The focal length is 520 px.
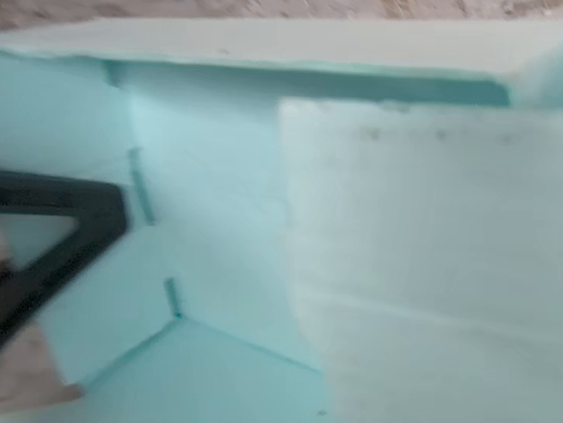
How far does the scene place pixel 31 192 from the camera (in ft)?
0.533

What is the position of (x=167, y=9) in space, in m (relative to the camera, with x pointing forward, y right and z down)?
(0.363, -0.067, -0.120)

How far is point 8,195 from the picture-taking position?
15.8 cm

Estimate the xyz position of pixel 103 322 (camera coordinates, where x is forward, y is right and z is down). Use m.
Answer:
(0.194, -0.055, 0.034)

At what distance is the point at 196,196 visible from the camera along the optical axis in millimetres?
179

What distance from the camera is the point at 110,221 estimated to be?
0.603 feet

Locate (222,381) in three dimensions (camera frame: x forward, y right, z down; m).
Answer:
(0.186, -0.017, 0.053)

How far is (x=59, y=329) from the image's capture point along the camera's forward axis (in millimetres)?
185

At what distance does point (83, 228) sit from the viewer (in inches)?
7.02

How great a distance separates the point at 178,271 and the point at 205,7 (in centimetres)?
21.7

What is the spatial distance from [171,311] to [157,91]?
0.079 meters

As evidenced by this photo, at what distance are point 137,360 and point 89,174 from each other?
6.5 centimetres

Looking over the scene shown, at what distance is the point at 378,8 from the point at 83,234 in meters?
0.261

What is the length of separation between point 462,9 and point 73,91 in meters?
0.286

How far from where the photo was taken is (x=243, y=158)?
0.523 feet

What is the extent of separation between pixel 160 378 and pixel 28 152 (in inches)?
3.10

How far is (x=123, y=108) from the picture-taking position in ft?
0.591

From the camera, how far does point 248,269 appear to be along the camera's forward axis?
17.9 cm
